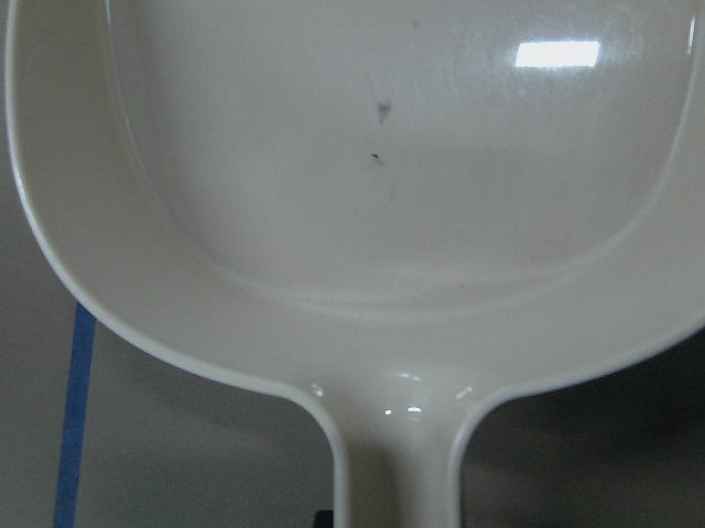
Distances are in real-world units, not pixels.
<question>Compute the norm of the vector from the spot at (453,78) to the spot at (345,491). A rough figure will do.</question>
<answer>approx. 13 centimeters</answer>
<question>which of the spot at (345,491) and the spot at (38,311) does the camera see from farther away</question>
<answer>the spot at (38,311)</answer>
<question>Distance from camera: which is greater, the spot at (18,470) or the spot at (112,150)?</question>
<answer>the spot at (18,470)</answer>
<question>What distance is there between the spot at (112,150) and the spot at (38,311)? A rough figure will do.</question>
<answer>approx. 8 centimeters</answer>
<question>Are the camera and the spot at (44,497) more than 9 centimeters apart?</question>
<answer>yep</answer>
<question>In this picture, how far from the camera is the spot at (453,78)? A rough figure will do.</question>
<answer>approx. 17 centimeters</answer>
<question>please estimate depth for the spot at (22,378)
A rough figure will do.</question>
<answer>approx. 22 centimeters</answer>
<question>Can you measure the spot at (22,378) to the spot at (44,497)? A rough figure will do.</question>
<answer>approx. 5 centimeters</answer>
